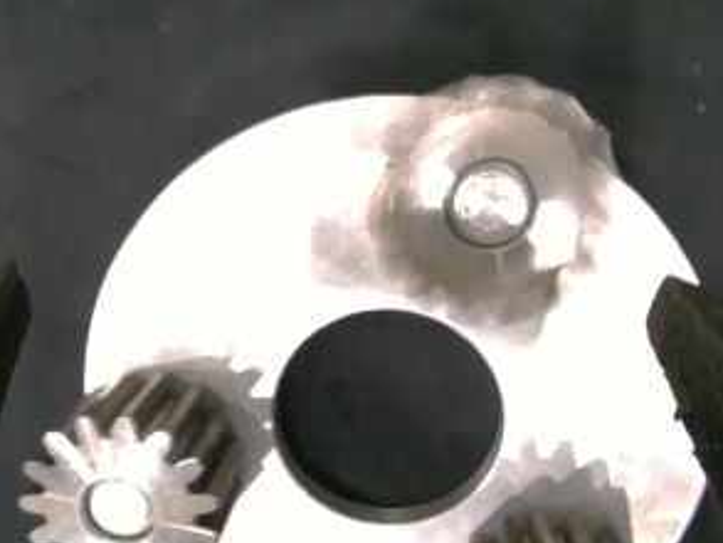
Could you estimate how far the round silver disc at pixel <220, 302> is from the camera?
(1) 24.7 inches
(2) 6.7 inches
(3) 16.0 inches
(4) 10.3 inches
(2)
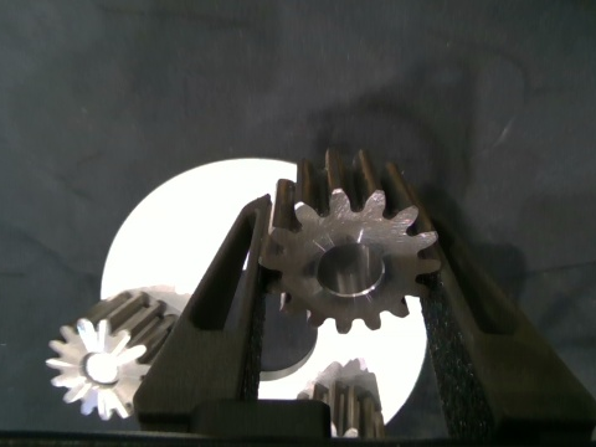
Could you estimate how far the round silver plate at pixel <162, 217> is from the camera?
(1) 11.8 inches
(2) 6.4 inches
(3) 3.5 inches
(2)
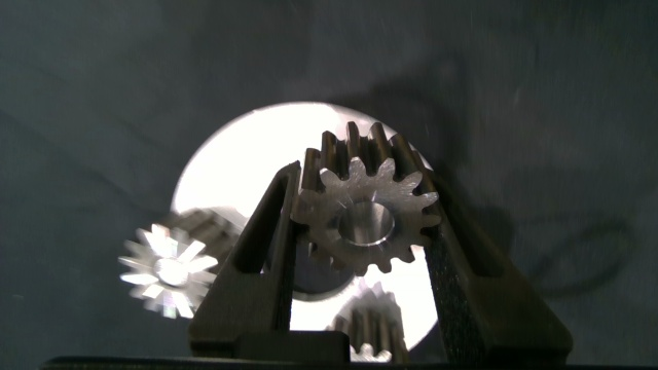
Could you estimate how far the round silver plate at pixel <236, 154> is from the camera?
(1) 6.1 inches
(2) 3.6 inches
(1)
